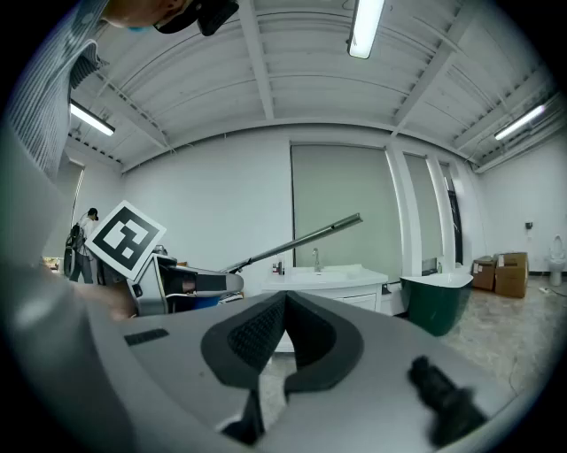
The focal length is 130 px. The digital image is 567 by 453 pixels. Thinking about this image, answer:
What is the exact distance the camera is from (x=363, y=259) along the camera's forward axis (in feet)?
5.276

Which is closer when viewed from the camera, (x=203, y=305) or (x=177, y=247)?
(x=203, y=305)

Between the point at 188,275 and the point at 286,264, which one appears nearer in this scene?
the point at 188,275

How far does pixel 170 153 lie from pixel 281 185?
2287 millimetres

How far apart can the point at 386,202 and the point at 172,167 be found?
3534mm

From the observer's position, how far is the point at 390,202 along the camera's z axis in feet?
5.477

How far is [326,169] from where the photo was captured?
1778 mm

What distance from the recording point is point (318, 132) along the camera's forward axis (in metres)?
1.686

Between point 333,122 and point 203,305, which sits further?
point 333,122

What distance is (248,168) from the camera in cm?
169.9

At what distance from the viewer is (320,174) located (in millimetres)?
1773

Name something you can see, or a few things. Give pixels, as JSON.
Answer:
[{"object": "bar", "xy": [303, 240]}]

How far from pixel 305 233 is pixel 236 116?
6.419 feet

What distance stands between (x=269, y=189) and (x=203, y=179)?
1.048m

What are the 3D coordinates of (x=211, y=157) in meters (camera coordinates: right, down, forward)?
(-1.132, -1.045, 1.781)

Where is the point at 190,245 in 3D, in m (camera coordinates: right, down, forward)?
(-1.316, 0.290, 1.643)

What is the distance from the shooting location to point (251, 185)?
166.4cm

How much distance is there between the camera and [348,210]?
5.557 ft
